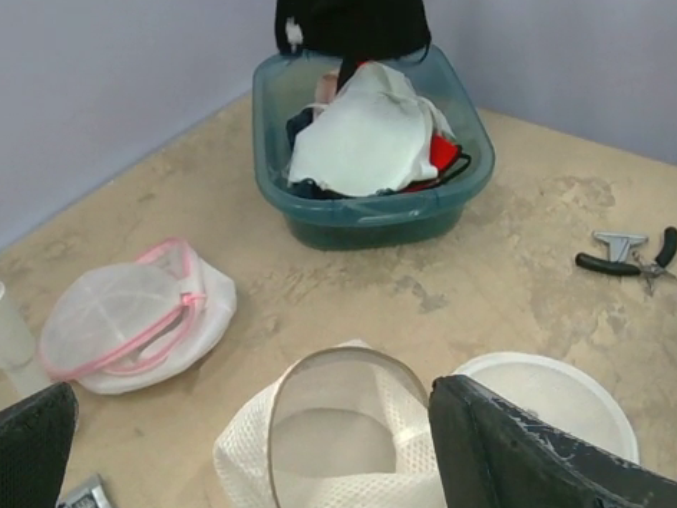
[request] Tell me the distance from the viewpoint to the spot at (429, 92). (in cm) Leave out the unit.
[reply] 80.8
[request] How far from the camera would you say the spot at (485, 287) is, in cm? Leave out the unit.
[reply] 62.9
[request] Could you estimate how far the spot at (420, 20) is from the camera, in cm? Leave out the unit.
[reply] 51.4
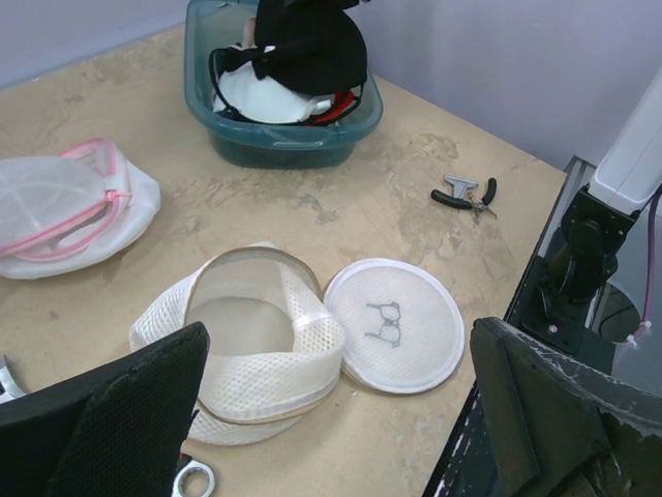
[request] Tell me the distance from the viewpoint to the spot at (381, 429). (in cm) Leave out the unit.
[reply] 40.5
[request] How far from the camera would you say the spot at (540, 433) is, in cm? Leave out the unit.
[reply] 10.0
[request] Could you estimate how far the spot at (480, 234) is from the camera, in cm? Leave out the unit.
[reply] 58.5
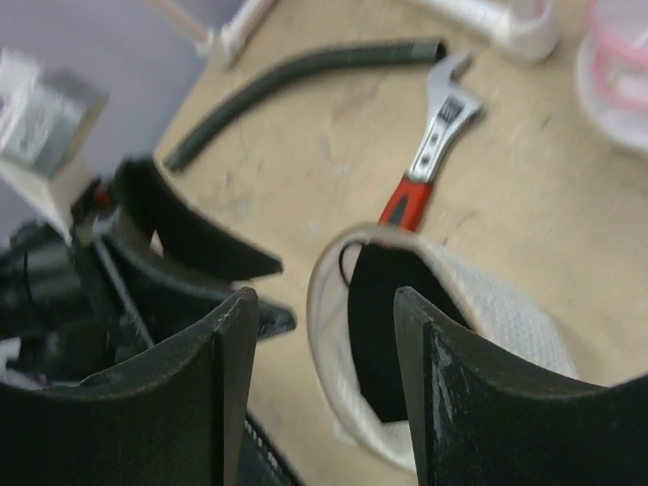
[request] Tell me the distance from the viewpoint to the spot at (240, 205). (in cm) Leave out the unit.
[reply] 52.2
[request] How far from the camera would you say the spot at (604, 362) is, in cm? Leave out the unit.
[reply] 28.6
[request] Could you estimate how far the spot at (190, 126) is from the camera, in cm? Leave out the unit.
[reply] 62.3
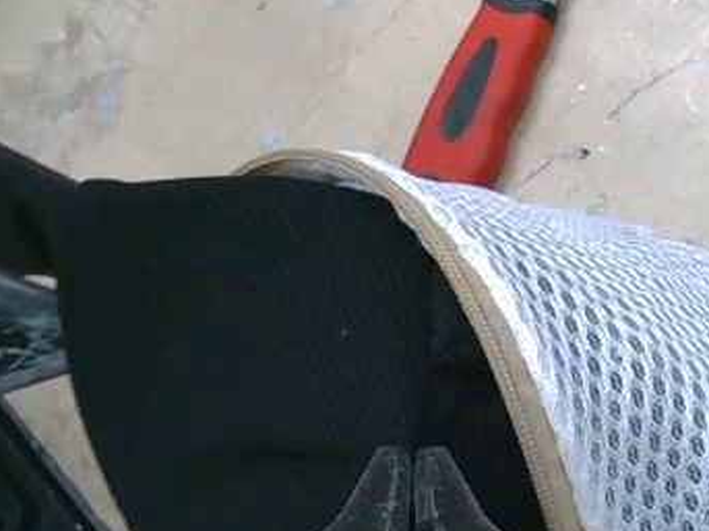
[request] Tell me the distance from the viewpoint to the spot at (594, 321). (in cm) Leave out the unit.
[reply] 15.4
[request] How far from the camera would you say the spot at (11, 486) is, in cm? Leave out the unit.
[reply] 42.3
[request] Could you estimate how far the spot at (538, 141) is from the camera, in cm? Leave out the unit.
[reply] 32.8
